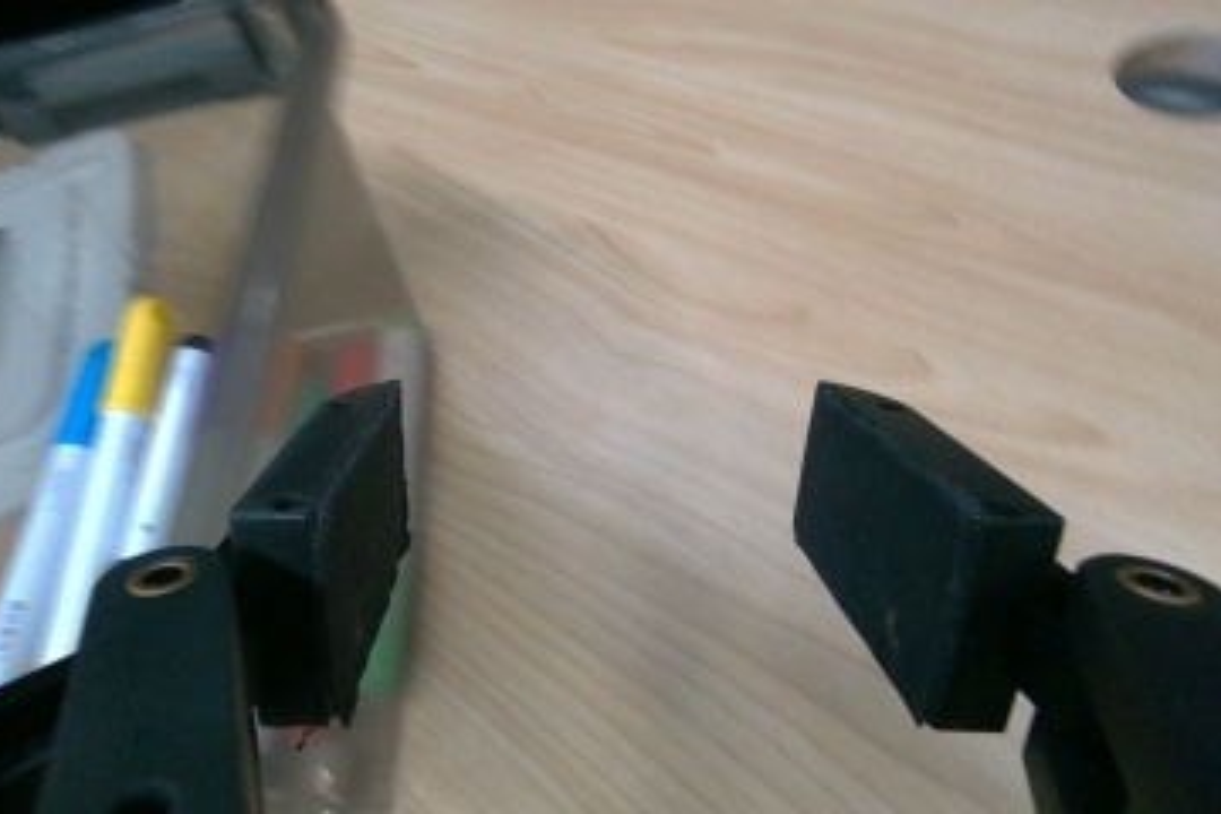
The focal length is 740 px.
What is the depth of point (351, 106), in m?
0.387
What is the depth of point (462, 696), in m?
0.215
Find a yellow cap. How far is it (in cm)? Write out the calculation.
Position in the image: (150, 323)
Edge pixels: (127, 411), (155, 299)
Size in the image = √((155 - 127)² + (411 - 299)²) = 115 px
True size ≈ 4.3 cm
Distance = focal length · true size / size in the image = 740 · 4.3 / 115 = 27.7 cm
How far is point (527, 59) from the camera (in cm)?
37.2
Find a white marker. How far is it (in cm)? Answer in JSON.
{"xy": [164, 462], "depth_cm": 25.1}
